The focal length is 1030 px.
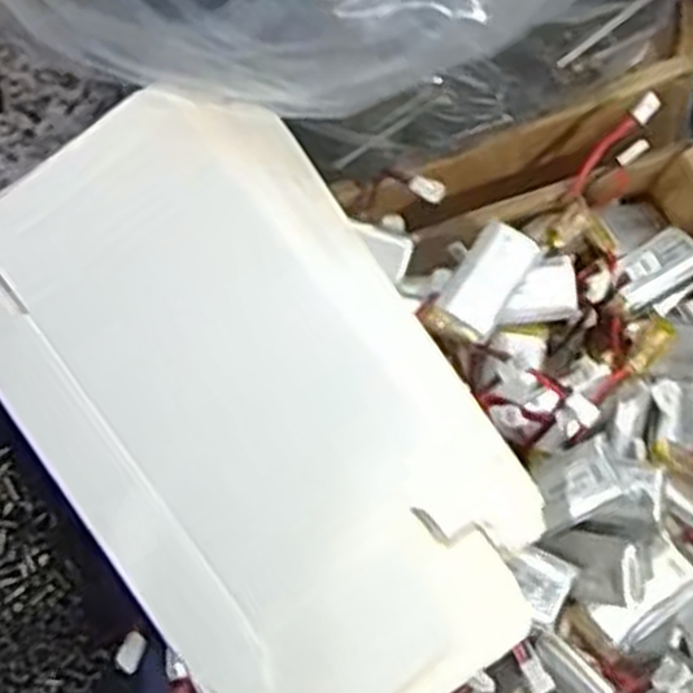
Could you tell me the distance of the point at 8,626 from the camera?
0.36 meters

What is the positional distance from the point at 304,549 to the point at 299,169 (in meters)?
0.11

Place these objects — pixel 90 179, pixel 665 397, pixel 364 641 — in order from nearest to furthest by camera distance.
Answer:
1. pixel 364 641
2. pixel 90 179
3. pixel 665 397

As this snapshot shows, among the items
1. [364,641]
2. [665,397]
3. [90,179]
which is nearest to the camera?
[364,641]

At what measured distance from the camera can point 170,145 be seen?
0.29 metres

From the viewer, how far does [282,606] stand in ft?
0.89

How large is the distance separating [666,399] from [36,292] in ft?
0.64

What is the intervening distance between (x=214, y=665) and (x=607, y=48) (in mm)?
221

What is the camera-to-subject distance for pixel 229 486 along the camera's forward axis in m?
0.28

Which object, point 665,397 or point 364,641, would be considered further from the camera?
point 665,397

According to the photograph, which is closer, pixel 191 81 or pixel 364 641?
pixel 364 641

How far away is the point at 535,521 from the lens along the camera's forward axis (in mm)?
287

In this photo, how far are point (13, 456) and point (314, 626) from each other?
0.15 metres

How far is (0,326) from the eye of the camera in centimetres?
29.4

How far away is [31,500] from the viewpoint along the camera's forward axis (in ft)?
1.21

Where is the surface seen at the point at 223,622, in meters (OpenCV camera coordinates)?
(-0.031, 0.070, 0.270)

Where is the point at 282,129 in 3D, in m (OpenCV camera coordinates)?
(-0.020, -0.067, 0.316)

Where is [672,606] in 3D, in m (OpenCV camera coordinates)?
(0.096, 0.077, 0.305)

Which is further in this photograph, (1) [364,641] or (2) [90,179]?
(2) [90,179]

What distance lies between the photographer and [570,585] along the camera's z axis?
30.3 cm

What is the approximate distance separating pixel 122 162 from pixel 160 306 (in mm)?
43

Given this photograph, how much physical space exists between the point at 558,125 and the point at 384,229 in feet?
0.25

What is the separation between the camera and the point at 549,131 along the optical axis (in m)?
0.36
